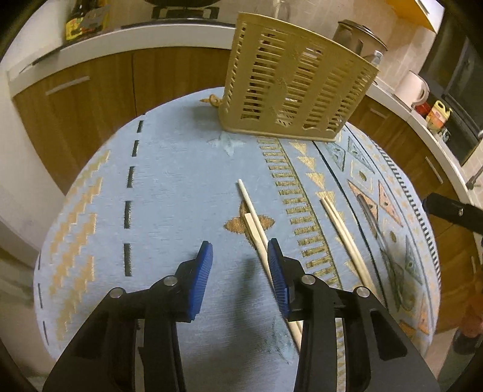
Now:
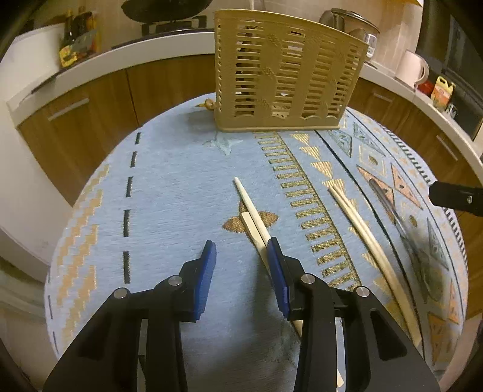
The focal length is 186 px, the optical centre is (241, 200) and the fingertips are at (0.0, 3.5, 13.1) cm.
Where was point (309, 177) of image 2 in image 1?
[304, 187]
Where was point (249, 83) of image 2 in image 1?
[259, 89]
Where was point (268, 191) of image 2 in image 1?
[267, 196]
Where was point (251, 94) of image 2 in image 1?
[259, 100]
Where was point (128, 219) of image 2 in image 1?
[129, 210]
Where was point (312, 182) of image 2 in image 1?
[306, 192]
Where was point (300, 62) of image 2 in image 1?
[312, 77]
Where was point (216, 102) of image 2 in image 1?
[223, 101]
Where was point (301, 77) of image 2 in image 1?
[310, 90]
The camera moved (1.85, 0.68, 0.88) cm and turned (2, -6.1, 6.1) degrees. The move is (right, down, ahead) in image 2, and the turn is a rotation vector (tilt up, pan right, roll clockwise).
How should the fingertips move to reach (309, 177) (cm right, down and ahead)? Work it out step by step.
Match in image 1: (304, 187)
Lens distortion: small
Without the rotation = (304, 187) rotated by (-2, 6.1, -6.1) degrees = (325, 185)
Parallax in x = 325 - 309 = 16 px
Pixels from centre = 325 - 241 = 84 px
Depth = (focal length · move right - pixels from centre · move ahead) / parallax = (186 · 1.85 - 84 · 0.88) / 16 = (344.1 - 73.92) / 16 = 270.18 / 16 = 16.9 cm
Right of the camera ≈ 6.5 cm
Down from the camera ≈ -2.2 cm
Offset = (right, down, depth) - fingertips = (6.5, -2.2, 16.9) - (0.0, 3.5, 13.1) = (6.5, -5.7, 3.8) cm
Would closing now pinch that exact spot? no
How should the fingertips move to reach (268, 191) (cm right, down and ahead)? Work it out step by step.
Match in image 1: (267, 196)
Lens distortion: small
Without the rotation = (267, 196) rotated by (-2, 6.1, -6.1) degrees = (287, 199)
Parallax in x = 287 - 268 = 19 px
Pixels from centre = 287 - 241 = 46 px
Depth = (focal length · move right - pixels from centre · move ahead) / parallax = (186 · 1.85 - 46 · 0.88) / 19 = (344.1 - 40.48) / 19 = 303.62 / 19 = 16.0 cm
Right of the camera = (x - centre x) · depth / focal length = (268 - 241) · 16.0 / 186 = 2.3 cm
Down from the camera = (y - centre y) · depth / focal length = (191 - 200) · 16.0 / 186 = -0.8 cm
Offset = (right, down, depth) - fingertips = (2.3, -0.8, 16.0) - (0.0, 3.5, 13.1) = (2.3, -4.3, 2.9) cm
Would closing now pinch that exact spot? no
